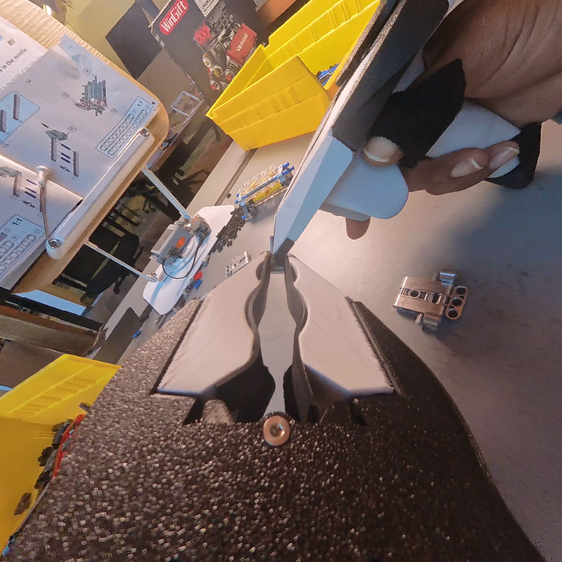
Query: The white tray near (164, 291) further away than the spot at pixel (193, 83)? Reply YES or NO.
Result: NO
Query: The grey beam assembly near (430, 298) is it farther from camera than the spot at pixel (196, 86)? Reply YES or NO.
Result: NO
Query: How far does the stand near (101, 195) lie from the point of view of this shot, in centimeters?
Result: 30.3 cm
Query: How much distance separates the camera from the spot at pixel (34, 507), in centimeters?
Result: 30.4 cm
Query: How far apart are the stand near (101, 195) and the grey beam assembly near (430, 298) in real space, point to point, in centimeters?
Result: 38.1 cm
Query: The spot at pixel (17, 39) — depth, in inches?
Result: 11.5 in
